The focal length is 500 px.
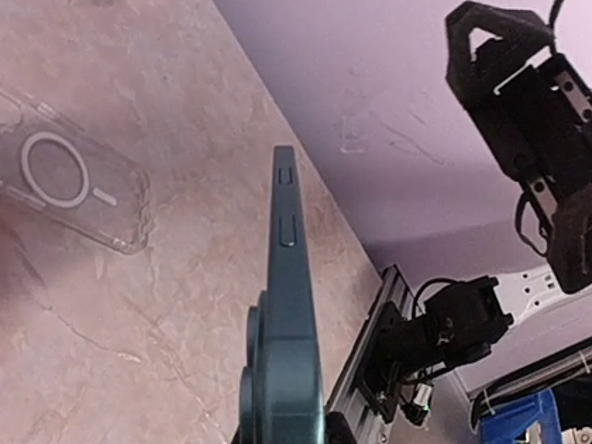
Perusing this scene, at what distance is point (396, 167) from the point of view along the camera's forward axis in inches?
29.13

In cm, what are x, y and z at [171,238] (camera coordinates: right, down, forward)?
(-9.4, 1.3, 37.0)

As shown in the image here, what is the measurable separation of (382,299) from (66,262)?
47.6 cm

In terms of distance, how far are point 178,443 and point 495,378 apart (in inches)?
25.91

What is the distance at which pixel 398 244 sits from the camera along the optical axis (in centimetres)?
77.3

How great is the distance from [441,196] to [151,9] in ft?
1.593

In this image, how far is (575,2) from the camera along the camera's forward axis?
582 mm

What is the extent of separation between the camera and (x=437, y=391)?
2.236ft

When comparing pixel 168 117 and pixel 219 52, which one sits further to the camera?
pixel 219 52

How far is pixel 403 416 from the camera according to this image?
548 mm

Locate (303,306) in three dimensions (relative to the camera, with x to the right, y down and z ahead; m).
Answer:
(0.001, 0.014, 0.079)

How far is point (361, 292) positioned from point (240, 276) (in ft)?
0.814

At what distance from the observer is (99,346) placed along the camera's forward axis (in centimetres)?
26.9

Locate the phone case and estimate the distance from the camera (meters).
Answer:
[44, 178], 0.287 meters

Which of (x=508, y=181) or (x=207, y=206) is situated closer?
(x=207, y=206)

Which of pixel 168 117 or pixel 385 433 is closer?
pixel 168 117

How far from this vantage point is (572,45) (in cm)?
60.2

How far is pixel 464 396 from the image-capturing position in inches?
30.41
